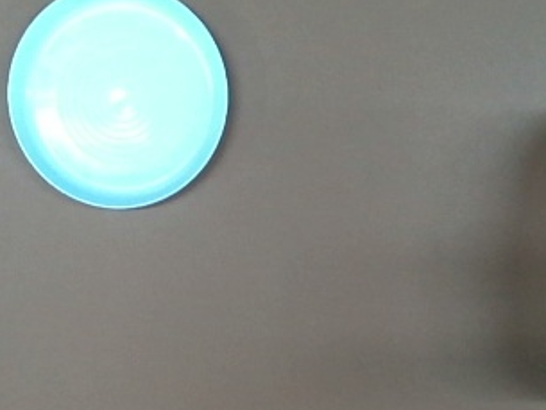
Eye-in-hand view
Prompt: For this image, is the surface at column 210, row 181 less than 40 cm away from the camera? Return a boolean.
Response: false

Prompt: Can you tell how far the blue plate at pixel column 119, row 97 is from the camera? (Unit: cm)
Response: 59.6 cm

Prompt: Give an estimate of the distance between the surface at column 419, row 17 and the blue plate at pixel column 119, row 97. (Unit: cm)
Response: 26.2 cm

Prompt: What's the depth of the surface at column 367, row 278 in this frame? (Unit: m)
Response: 0.618 m

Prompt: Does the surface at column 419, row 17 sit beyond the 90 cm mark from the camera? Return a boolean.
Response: false

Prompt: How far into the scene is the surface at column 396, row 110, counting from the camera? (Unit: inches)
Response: 24.2 in

